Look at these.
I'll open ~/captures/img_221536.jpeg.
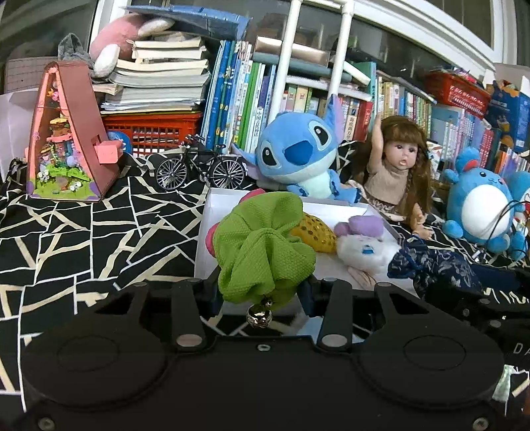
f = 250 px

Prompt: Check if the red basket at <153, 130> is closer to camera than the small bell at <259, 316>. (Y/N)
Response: N

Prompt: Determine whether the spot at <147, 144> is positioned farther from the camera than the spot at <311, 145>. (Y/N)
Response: Y

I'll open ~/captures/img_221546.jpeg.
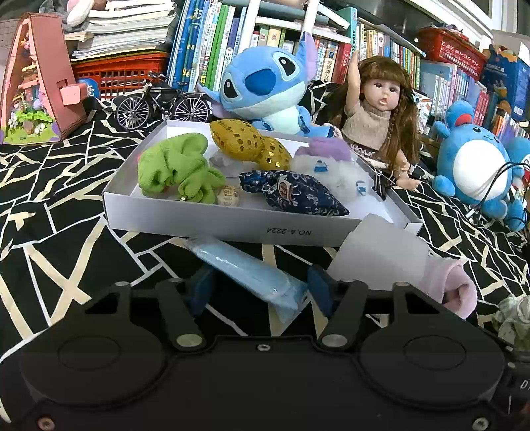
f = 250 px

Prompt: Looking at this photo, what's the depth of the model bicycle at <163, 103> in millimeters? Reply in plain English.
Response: Looks like 396 mm.

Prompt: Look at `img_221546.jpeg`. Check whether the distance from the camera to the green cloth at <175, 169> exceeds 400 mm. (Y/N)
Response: N

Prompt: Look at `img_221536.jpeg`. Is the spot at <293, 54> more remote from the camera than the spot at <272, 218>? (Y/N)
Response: Y

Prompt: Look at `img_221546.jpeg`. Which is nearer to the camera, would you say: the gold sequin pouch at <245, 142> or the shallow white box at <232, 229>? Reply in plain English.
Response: The shallow white box, it seems.

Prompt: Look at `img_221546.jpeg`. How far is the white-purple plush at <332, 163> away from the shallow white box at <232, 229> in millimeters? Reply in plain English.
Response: 123 mm or so.

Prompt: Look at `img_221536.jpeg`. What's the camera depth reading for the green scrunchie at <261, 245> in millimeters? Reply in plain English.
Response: Roughly 115 mm from the viewpoint.

